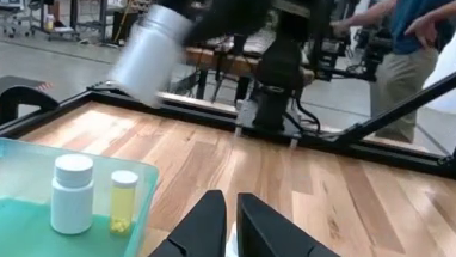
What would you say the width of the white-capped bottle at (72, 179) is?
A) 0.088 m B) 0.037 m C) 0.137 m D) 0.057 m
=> B
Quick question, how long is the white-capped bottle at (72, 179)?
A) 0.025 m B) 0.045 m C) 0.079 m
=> C
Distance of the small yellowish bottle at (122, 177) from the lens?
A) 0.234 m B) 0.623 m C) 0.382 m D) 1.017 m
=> C
